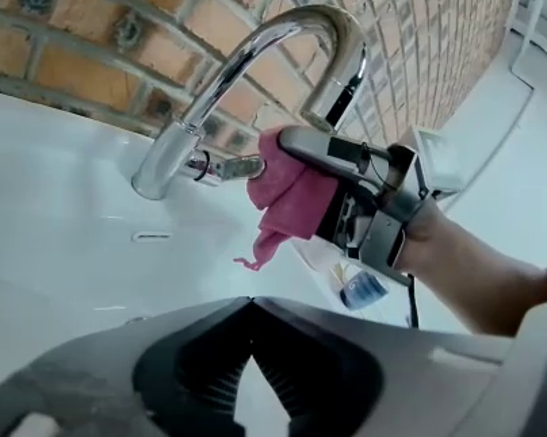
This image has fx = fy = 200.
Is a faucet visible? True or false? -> true
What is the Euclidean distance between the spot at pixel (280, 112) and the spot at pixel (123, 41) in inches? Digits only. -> 10.4
